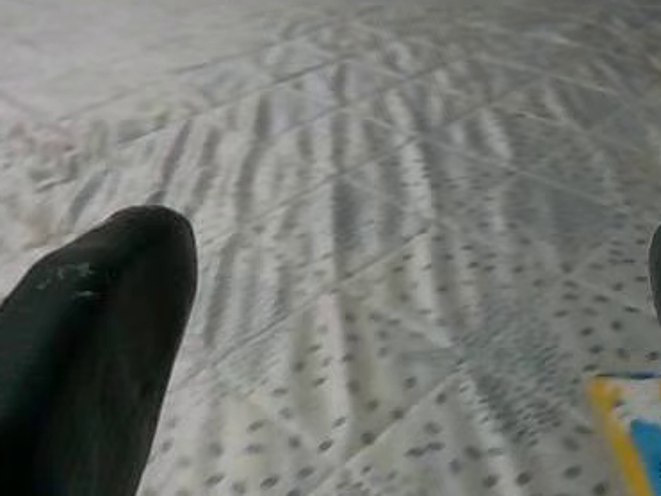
Which one is deeper in the image, the point at (576, 252) or the point at (385, 182)?
The point at (385, 182) is deeper.

Which object lies further away from the lens, the point at (214, 186) or the point at (514, 247)?
The point at (214, 186) sits farther back.

How far is the point at (291, 138) from me, looking through this camera? (Unit: cm)
The depth is 63.2 cm.

How distant is the point at (291, 138) from the point at (385, 182)? (Unit: cm)
Just about 11.6 cm.

Camera-to-point at (453, 136) range? (Unit: cm)
Close to 61.4 cm.

Depth estimate for the point at (132, 461), please. (Unit: cm)
I'd say 8.5 cm.

